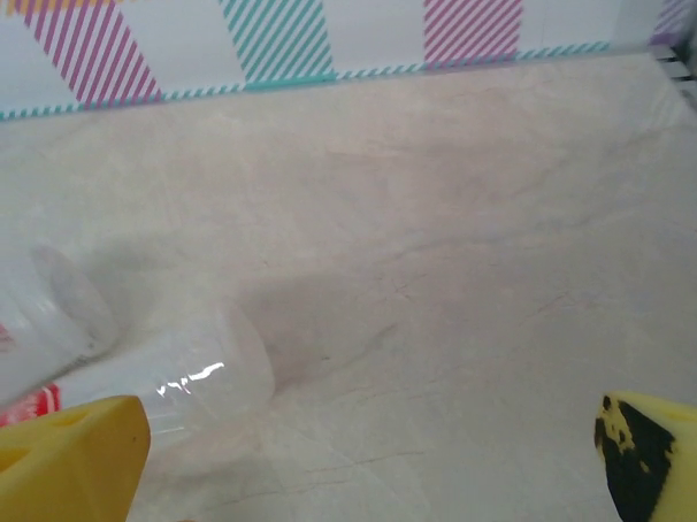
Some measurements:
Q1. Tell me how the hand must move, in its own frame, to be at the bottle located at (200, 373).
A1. Left by 7.4 cm, then down by 6.5 cm, then forward by 8.6 cm.

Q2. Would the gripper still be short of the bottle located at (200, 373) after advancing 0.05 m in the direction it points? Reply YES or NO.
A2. YES.

